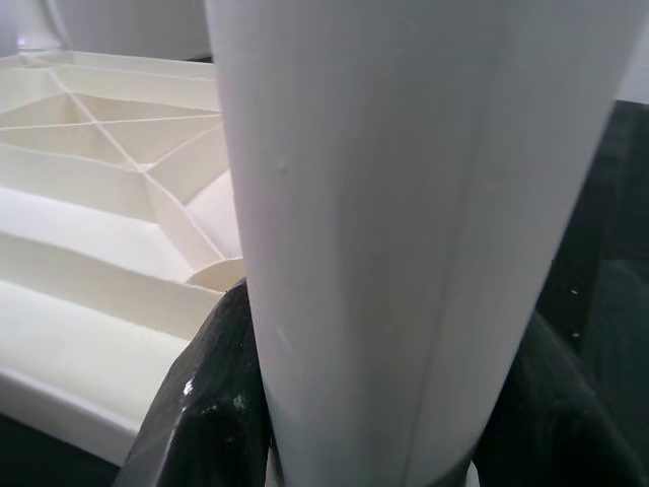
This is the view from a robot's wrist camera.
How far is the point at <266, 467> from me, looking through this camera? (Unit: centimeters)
It's roughly 6.5 cm from the lens.
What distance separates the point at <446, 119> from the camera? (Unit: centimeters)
That's 4.4 cm.
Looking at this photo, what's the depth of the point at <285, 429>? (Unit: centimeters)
Estimated at 6.1 cm.
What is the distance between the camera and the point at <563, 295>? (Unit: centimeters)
The point at <563, 295> sits about 21.7 cm away.
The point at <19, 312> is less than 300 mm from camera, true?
yep
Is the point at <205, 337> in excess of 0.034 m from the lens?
yep
